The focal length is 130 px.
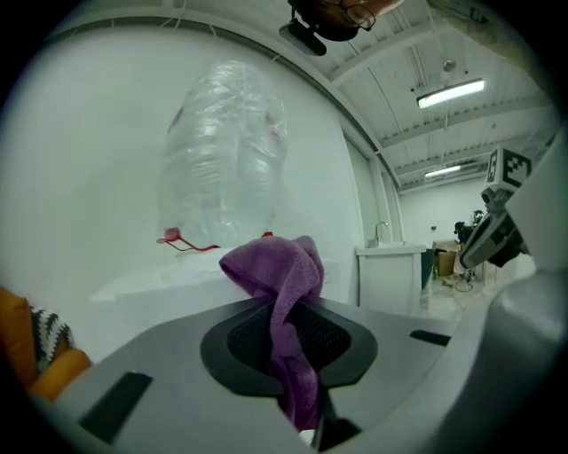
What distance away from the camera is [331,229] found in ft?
2.924

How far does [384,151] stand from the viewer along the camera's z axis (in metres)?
2.558

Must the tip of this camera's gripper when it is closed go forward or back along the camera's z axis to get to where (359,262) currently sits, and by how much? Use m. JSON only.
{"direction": "forward", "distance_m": 0.919}

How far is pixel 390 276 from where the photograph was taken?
0.832m

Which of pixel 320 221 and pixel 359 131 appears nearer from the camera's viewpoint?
pixel 320 221

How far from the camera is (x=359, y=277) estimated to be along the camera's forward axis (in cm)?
103.2

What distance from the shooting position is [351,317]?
6.3 centimetres

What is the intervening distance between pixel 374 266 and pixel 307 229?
0.698 m

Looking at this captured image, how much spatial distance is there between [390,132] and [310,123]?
260.3 centimetres

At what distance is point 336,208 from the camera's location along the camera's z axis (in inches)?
38.71

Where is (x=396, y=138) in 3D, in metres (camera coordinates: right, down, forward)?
(2.571, -2.034, 2.164)

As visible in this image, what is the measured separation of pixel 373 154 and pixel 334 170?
2582mm

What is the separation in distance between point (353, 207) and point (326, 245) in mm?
634

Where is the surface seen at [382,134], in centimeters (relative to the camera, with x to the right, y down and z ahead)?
(216.6, -205.8, 218.2)

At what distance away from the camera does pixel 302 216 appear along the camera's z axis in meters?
0.731

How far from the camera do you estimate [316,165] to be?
0.913m

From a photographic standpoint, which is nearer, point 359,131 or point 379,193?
point 359,131

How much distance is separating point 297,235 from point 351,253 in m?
0.625

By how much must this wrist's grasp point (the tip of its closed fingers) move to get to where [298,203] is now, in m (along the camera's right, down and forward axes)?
(0.077, -0.188, 0.620)

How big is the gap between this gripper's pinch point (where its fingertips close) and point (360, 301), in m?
1.231

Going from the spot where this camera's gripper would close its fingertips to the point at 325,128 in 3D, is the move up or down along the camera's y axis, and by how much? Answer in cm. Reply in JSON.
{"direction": "up", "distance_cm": 109.9}

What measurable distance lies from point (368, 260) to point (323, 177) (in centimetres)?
75.6

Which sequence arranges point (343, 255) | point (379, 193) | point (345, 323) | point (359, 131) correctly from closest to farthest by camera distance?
point (345, 323), point (343, 255), point (359, 131), point (379, 193)

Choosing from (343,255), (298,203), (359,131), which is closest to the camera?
(298,203)

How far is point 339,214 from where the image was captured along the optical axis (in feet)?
3.266
